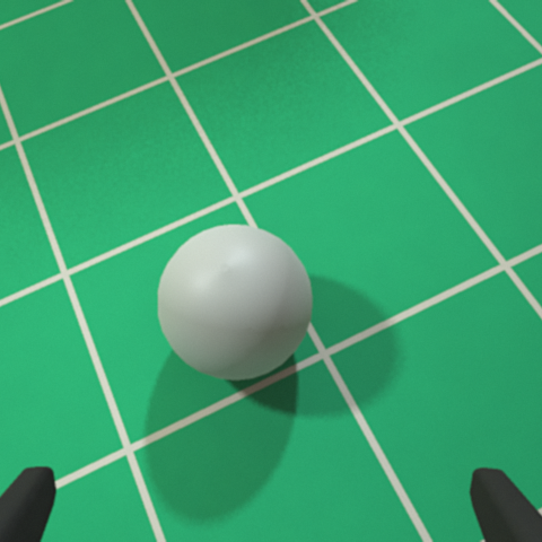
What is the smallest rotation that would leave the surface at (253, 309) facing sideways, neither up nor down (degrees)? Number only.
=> 54
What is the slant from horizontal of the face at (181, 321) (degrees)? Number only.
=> 50
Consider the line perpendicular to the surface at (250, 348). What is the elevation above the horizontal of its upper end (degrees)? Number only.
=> 29
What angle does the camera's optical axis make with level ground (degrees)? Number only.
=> 64
